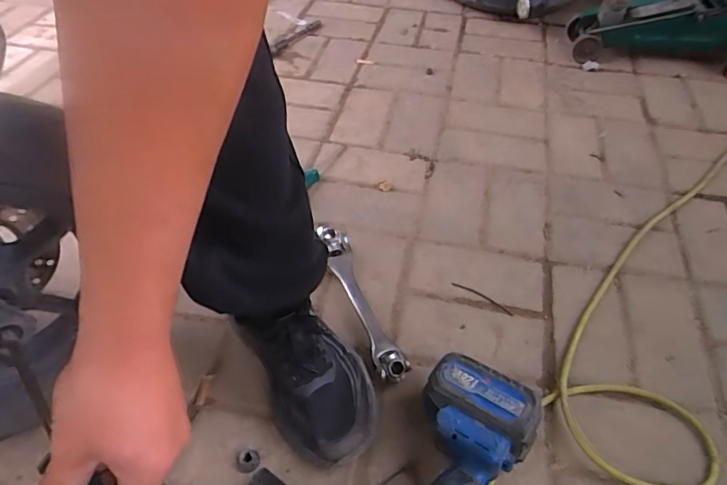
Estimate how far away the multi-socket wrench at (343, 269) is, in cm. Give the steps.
Edge pixels: (320, 224), (399, 381)
True size across the line of sight ~ 22.7 cm
Size in pixels = sqrt((399 - 320)**2 + (381 - 224)**2) = 176 px
Focal length ~ 500 px
Depth = focal length * true size / size in pixels = 500 * 22.7 / 176 = 64.5 cm
